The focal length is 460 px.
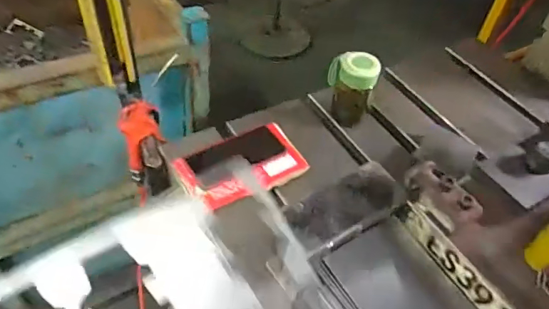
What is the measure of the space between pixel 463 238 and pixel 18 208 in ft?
3.203

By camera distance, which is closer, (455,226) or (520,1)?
(455,226)

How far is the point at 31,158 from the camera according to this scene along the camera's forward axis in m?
1.036

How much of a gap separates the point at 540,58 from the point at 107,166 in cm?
102.3

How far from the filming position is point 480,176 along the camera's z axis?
0.616 metres

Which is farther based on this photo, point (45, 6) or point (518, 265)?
point (45, 6)

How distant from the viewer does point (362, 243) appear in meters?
0.593

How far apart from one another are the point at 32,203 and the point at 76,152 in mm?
164

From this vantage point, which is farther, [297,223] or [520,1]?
[520,1]

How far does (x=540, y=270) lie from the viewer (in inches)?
20.67

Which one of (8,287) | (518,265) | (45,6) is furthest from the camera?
(45,6)

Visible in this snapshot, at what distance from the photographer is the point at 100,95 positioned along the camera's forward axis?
1030 mm

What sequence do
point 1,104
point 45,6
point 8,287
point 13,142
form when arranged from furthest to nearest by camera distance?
point 45,6
point 13,142
point 1,104
point 8,287

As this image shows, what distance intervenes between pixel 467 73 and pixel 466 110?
0.316 feet

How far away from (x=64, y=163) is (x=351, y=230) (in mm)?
787

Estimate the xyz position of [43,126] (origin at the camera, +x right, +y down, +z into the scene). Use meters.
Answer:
(-0.502, -0.061, 1.010)

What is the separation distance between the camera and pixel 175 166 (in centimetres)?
75.8

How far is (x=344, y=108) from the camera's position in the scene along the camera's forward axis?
34.85 inches

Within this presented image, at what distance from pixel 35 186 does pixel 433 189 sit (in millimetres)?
912

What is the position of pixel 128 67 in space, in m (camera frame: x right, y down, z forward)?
(-0.225, -0.135, 0.715)

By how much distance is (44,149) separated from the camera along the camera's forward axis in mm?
1041

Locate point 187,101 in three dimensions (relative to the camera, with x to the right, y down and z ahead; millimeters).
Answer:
(-212, -129, 1124)

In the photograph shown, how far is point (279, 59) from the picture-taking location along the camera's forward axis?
2.598 m
